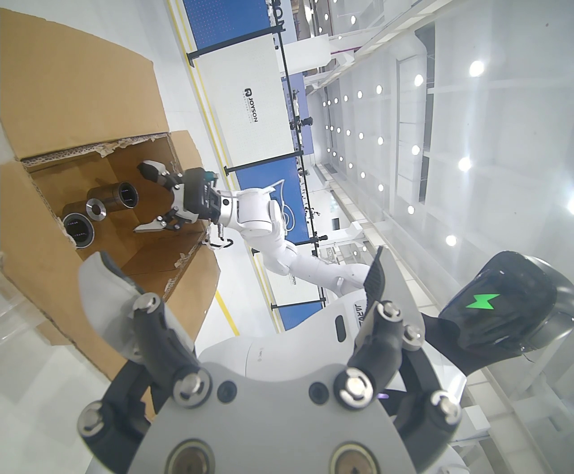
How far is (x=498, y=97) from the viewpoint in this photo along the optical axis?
3.49 m

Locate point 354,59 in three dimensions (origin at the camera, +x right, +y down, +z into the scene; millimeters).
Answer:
(2305, -5238, 5933)

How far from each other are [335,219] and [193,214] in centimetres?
743.2

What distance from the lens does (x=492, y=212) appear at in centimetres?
391.3

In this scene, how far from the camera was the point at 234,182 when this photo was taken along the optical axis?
323.0cm

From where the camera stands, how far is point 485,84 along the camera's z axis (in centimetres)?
363.2

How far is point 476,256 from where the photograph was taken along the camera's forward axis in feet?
13.94

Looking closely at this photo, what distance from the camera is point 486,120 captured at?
3776mm

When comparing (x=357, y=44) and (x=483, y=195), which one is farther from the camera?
(x=357, y=44)

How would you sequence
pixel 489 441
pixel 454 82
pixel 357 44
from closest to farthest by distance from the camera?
pixel 489 441 → pixel 454 82 → pixel 357 44

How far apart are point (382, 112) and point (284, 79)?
4.88 m

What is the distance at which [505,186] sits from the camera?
3649mm

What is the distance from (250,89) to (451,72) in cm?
464.1

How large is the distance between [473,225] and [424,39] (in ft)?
14.31

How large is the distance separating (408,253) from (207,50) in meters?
6.37

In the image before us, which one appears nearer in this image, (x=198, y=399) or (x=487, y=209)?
(x=198, y=399)

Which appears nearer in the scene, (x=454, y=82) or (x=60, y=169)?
(x=60, y=169)

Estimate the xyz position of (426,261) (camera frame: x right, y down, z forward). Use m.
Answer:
(3.935, 0.529, 5.426)

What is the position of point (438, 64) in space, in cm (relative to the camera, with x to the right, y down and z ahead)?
(362.5, -388.6, 435.8)

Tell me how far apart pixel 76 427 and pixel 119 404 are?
41.3 cm

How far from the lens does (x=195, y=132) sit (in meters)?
2.37

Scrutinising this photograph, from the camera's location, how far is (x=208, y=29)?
7.441 ft

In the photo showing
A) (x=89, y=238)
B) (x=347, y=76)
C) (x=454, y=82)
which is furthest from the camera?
(x=347, y=76)
